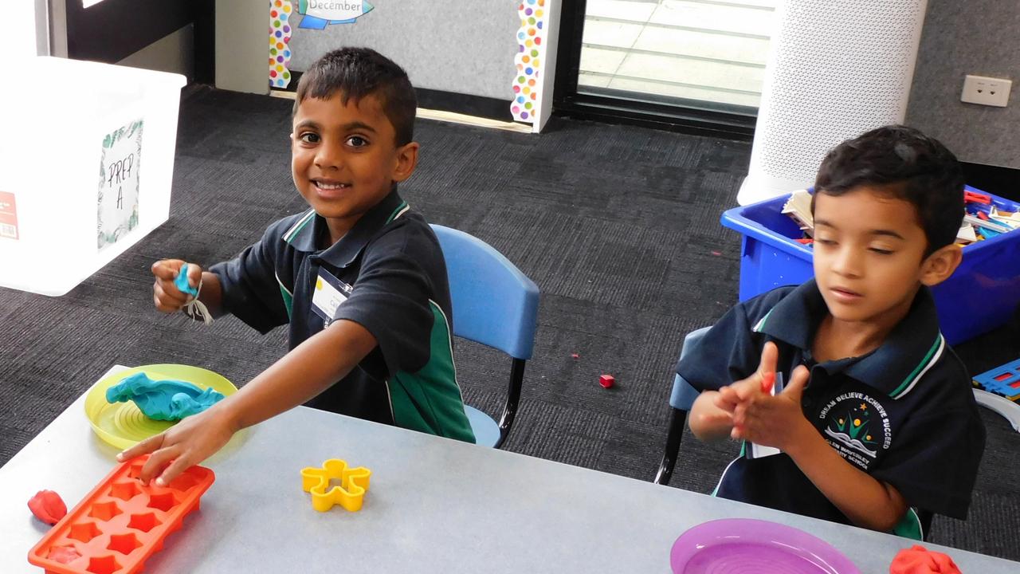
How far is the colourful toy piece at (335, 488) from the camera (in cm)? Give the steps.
Edges: (302, 484), (370, 484)
Real size ≈ 5.9 cm
Size in pixels = 370 - 302 = 68 px
Focal length ≈ 1010 px
Distance = focal length * real size / size in pixels = 1010 * 5.9 / 68 = 87.6 cm
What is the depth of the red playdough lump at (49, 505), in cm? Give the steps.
Edges: (35, 493), (60, 520)
Real size ≈ 3.0 cm
Size in pixels = sqrt((60 - 35)^2 + (520 - 493)^2) = 37 px
Distance = focal length * real size / size in pixels = 1010 * 3.0 / 37 = 81.9 cm
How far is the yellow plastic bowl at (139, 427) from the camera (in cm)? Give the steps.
Edges: (95, 435), (220, 374)
Real size ≈ 13.3 cm
Size in pixels = sqrt((220 - 95)^2 + (435 - 374)^2) = 139 px
Distance = focal length * real size / size in pixels = 1010 * 13.3 / 139 = 96.6 cm
